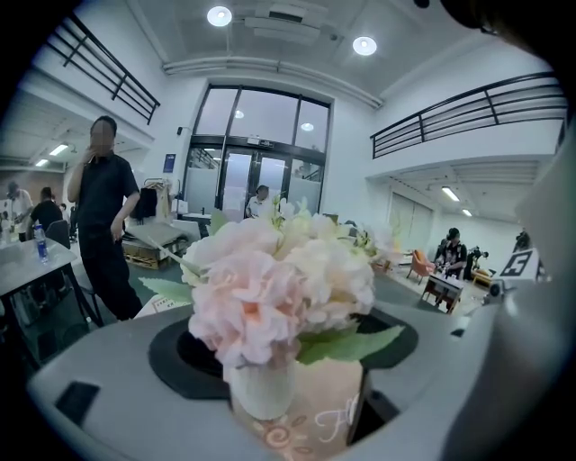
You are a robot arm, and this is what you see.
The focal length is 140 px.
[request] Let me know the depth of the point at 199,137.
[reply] 2.62 m
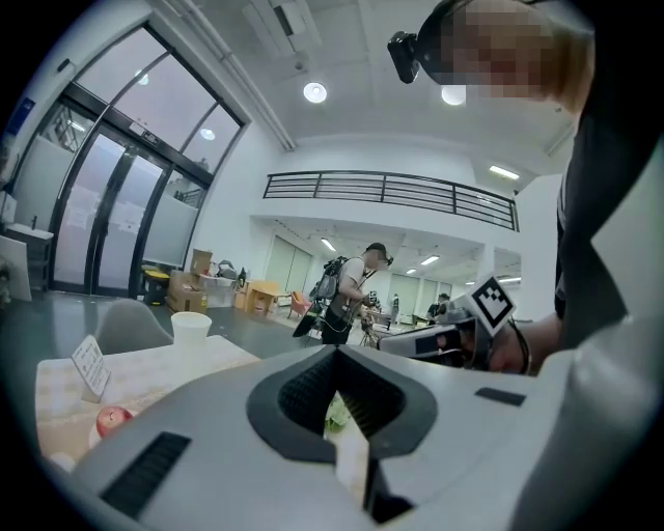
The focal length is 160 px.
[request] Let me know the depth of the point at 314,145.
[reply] 3.86 m
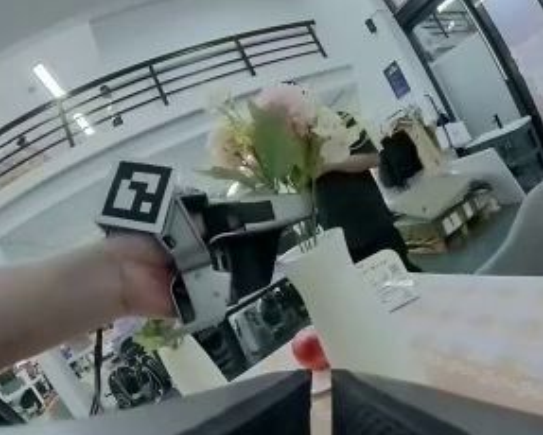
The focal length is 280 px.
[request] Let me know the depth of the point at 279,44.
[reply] 4.15 m
